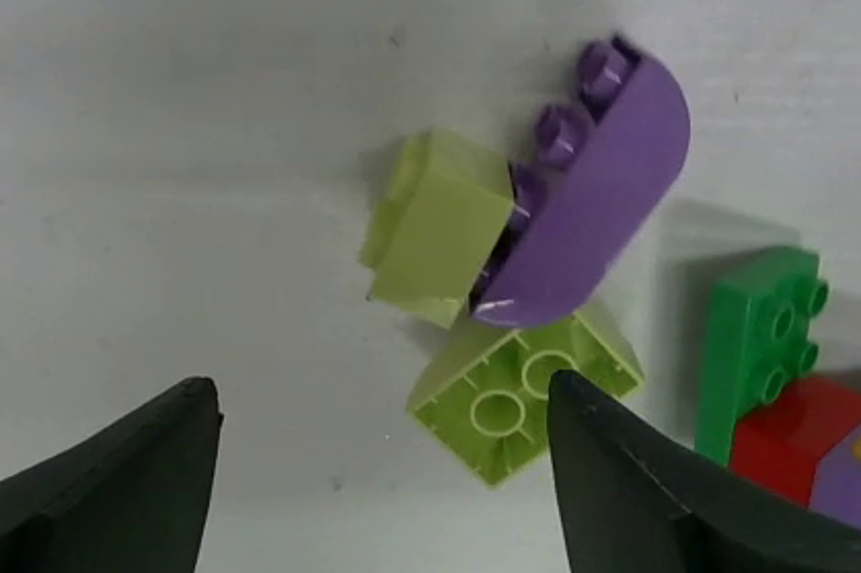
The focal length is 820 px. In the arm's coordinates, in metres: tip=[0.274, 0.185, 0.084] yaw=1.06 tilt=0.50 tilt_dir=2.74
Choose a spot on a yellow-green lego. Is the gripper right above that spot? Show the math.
Yellow-green lego: pixel (440, 216)
Spot straight below the gripper: (403, 276)
Gap right in the image ≈ 0.010 m
Gap up in the image ≈ 0.025 m
Image right, in the arm's axes = (cos(yaw), sin(yaw)) = (cos(1.06), sin(1.06)) = (0.489, 0.872)
Image up, in the arm's axes = (-sin(yaw), cos(yaw)) = (-0.872, 0.489)
Move = gap right · image right + gap up · image up = 0.010 · (0.489, 0.872) + 0.025 · (-0.872, 0.489) = (-0.017, 0.021) m
New position = tip + move = (0.274, 0.185) + (-0.017, 0.021) = (0.257, 0.206) m
Distance to move = √((-0.017)² + 0.021²) = 0.027 m
Lined up (within 0.02 m)? 0.027 ≥ 0.02, so no
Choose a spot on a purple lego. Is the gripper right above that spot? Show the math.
Purple lego: pixel (609, 146)
Spot straight below the gripper: (403, 276)
Gap right in the image ≈ 0.042 m
Gap up in the image ≈ 0.040 m
Image right, in the arm's axes = (cos(yaw), sin(yaw)) = (cos(1.06), sin(1.06)) = (0.489, 0.872)
Image up, in the arm's axes = (-sin(yaw), cos(yaw)) = (-0.872, 0.489)
Move = gap right · image right + gap up · image up = 0.042 · (0.489, 0.872) + 0.040 · (-0.872, 0.489) = (-0.014, 0.056) m
New position = tip + move = (0.274, 0.185) + (-0.014, 0.056) = (0.260, 0.241) m
Distance to move = √((-0.014)² + 0.056²) = 0.058 m
Lined up (within 0.02 m)? 0.058 ≥ 0.02, so no
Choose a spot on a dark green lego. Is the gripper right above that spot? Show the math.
Dark green lego: pixel (761, 350)
Spot straight below the gripper: (403, 276)
Gap right in the image ≈ 0.082 m
Gap up in the image ≈ -0.009 m
Image right, in the arm's axes = (cos(yaw), sin(yaw)) = (cos(1.06), sin(1.06)) = (0.489, 0.872)
Image up, in the arm's axes = (-sin(yaw), cos(yaw)) = (-0.872, 0.489)
Move = gap right · image right + gap up · image up = 0.082 · (0.489, 0.872) + (-0.009) · (-0.872, 0.489) = (0.048, 0.067) m
New position = tip + move = (0.274, 0.185) + (0.048, 0.067) = (0.322, 0.252) m
Distance to move = √(0.048² + 0.067²) = 0.082 m
Lined up (within 0.02 m)? 0.082 ≥ 0.02, so no
